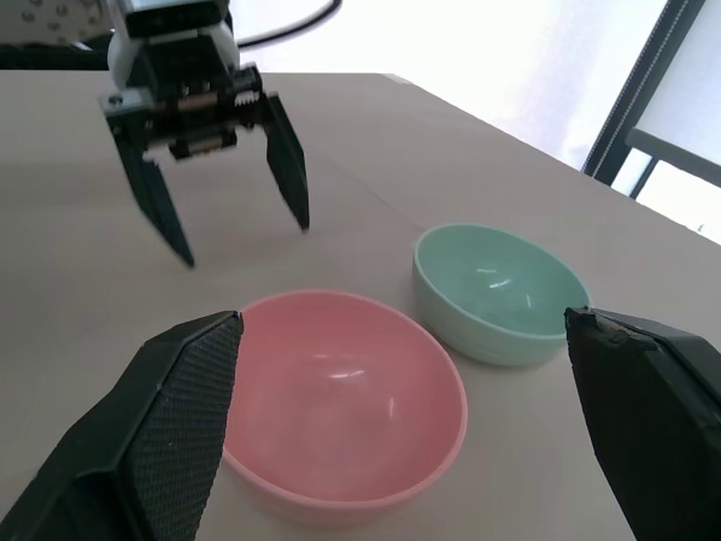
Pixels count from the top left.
**How far is the spot at <147, 136> from where the picture was taken (inches)?**
Around 9.3 inches.

**How far is the spot at <532, 362> from where the picture was taken (inches)?**
Around 12.1 inches.

**How far is the spot at <159, 221> from where the picture was taken (inches)?**
Around 9.6 inches.

**How far is the spot at <323, 405> from where the picture was taken (inches)?**
Around 10.6 inches.

**How far is the spot at <408, 425> from where the picture was taken (inches)?**
Around 10.2 inches.

**How far is the spot at <154, 494> from where the picture was taken (inches)?**
Around 2.5 inches.

**Less than 7 inches from the camera: is that where the spot at <171, 347> is? True or false?**
True

**Estimate the real-world distance between the spot at <532, 362> and the spot at <147, 136>. Measure in inches.**
Estimated: 10.3 inches.

